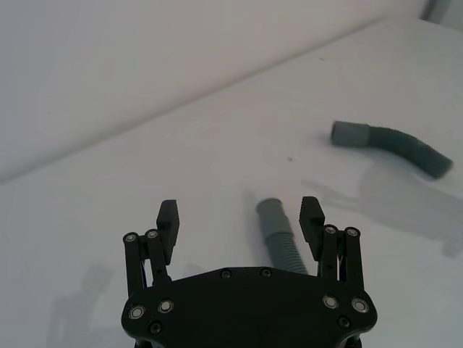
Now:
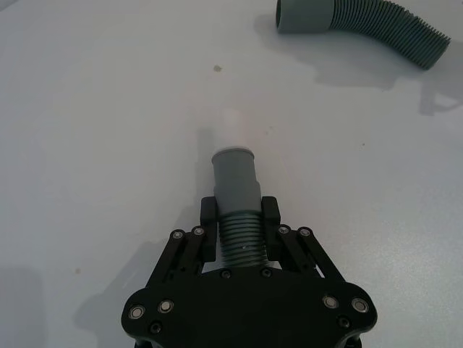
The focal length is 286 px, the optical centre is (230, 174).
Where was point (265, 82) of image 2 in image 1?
[321, 172]
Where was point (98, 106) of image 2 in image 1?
[213, 170]
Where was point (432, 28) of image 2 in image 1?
[439, 153]
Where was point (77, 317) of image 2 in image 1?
hidden
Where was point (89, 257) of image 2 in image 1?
[197, 252]
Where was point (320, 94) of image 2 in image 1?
[358, 184]
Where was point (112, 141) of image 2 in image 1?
[219, 190]
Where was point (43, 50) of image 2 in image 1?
[185, 136]
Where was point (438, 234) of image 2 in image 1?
[444, 289]
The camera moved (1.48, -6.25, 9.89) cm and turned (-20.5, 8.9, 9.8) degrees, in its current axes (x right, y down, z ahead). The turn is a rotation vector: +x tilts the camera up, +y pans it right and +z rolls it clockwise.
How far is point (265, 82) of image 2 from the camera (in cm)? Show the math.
Match in image 1: (321, 172)
Lens distortion: small
Without the rotation = (321, 172) rotated by (20.5, -8.9, -9.8) degrees = (268, 54)
Disparity in y = 54 - 82 = -28 px
Pixels from centre = 54 - 174 = -120 px
Depth = (focal length * move down - pixels from centre * move ahead) / disparity = (286 * (-6.25) - (-120) * 9.89) / (-28) = (-1787.5 - (-1186.8)) / (-28) = -600.7 / (-28) = 21.5 cm
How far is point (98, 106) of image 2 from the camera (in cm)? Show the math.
Match in image 1: (213, 170)
Lens distortion: small
Without the rotation = (213, 170) rotated by (20.5, -8.9, -9.8) degrees = (155, 69)
Disparity in x = 155 - 98 = 57 px
Pixels from centre = 155 - 230 = -75 px
Depth = (focal length * move right - pixels from centre * move ahead) / disparity = (286 * 1.48 - (-75) * 9.89) / 57 = (423.28 - (-741.75)) / 57 = 1165.03 / 57 = 20.4 cm
